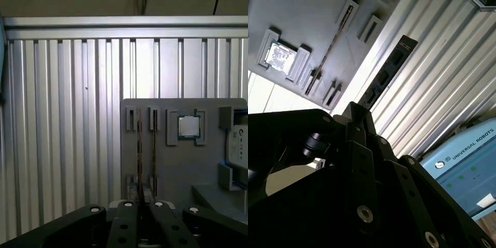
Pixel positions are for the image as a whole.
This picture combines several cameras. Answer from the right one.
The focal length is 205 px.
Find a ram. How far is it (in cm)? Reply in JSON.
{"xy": [390, 67], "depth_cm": 14.1}
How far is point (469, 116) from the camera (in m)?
0.36
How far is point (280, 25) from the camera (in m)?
0.28
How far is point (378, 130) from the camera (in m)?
0.37
